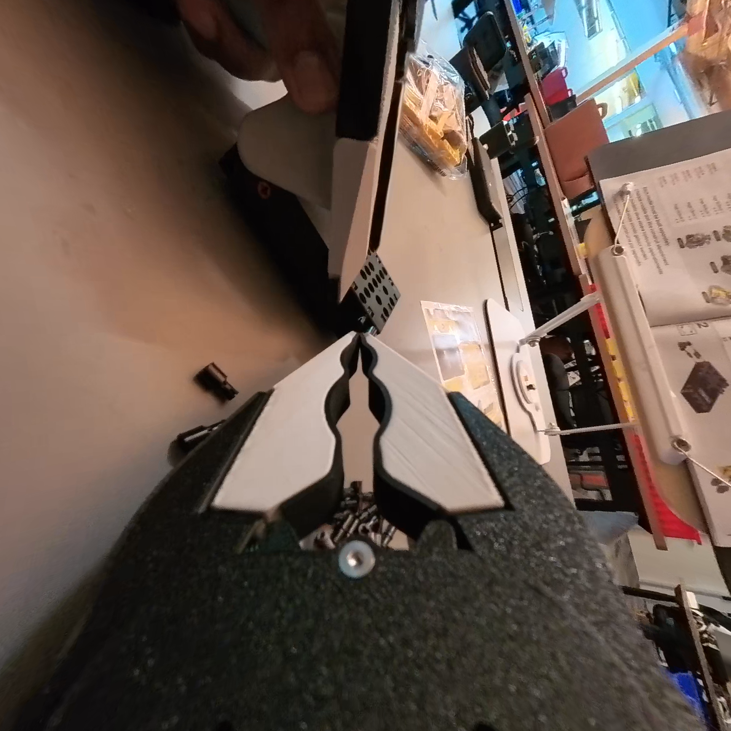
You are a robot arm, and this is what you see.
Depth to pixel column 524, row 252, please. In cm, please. I'd estimate 177.1 cm.
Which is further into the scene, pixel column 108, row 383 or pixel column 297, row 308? Pixel column 297, row 308 is more distant.
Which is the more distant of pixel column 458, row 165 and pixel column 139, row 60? That would be pixel column 458, row 165.
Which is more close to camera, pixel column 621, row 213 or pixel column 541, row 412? Pixel column 621, row 213, it seems.
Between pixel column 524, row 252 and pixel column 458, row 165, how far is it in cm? 166.6 cm
